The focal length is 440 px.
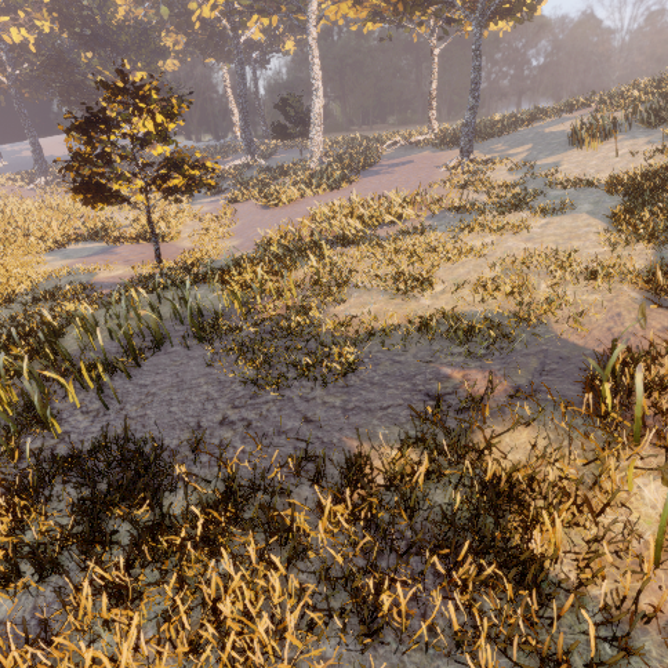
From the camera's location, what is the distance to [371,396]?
7.22 metres

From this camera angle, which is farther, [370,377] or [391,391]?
[370,377]

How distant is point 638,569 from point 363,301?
7894 millimetres

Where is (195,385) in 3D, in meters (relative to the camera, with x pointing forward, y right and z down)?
(9.03, -2.71, 1.00)

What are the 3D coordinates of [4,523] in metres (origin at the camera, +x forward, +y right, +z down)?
(6.48, -4.44, 2.56)

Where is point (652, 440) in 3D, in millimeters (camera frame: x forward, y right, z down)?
(4934, 3710, 1238)

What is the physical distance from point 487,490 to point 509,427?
43.7 inches

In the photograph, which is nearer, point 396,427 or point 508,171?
point 396,427

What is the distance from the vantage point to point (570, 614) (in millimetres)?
3698

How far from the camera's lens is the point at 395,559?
181 inches

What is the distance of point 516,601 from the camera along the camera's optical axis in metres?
3.92

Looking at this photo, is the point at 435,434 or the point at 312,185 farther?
the point at 312,185

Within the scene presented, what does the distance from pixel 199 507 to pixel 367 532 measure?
7.75ft

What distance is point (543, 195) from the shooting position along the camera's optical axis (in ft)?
50.3

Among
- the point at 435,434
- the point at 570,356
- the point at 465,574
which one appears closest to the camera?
the point at 465,574

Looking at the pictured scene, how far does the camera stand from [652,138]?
17568 mm

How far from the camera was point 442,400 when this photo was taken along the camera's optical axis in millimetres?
6374

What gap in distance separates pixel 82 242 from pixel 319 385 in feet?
77.5

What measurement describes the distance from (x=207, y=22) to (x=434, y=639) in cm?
6694

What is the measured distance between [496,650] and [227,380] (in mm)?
6575

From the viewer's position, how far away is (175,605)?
182 inches

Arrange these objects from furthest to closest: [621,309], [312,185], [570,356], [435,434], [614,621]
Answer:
1. [312,185]
2. [621,309]
3. [570,356]
4. [435,434]
5. [614,621]

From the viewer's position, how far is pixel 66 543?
18.9 ft
